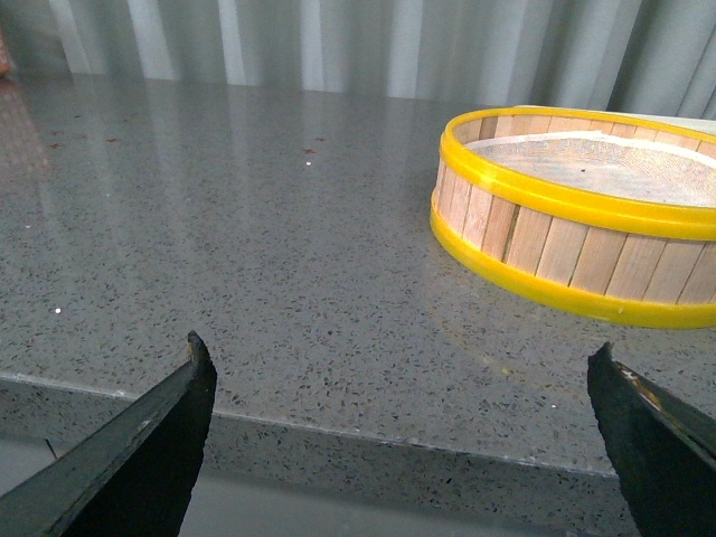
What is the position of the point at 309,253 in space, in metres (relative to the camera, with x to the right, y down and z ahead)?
(-0.031, -0.014, 0.287)

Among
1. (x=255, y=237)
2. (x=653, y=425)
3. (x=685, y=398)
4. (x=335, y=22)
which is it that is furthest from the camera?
(x=335, y=22)

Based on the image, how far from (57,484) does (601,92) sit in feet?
2.758

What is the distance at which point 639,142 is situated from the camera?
14.78 inches

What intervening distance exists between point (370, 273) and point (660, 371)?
0.155 meters

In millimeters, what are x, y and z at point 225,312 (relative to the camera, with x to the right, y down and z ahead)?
(-69, 20, 231)

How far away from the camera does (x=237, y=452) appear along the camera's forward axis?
188mm

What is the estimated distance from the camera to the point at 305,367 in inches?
7.89

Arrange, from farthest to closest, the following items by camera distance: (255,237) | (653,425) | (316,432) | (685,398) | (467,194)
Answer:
1. (255,237)
2. (467,194)
3. (685,398)
4. (316,432)
5. (653,425)

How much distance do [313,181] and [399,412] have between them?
0.264m

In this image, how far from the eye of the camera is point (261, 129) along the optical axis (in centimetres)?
54.7

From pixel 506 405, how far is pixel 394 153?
34.8cm

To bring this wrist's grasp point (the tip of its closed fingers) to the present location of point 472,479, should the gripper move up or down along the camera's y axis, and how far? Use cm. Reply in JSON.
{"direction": "down", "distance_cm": 5.8}

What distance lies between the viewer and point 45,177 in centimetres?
38.1

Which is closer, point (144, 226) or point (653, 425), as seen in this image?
point (653, 425)

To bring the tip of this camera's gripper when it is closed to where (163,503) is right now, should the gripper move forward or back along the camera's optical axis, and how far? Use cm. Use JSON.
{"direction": "back", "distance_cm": 2.3}

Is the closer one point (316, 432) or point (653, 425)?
point (653, 425)

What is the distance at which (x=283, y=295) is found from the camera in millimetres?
245

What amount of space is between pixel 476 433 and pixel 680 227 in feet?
0.450

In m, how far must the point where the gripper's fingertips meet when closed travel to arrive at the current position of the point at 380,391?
0.093

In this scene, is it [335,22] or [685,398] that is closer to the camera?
[685,398]

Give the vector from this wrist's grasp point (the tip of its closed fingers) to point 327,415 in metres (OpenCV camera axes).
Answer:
(-0.021, 0.035, 0.077)

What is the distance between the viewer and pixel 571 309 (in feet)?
0.794

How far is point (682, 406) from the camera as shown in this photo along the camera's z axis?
80 millimetres

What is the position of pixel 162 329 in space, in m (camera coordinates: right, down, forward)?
(-0.096, 0.027, 0.218)

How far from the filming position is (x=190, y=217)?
325mm
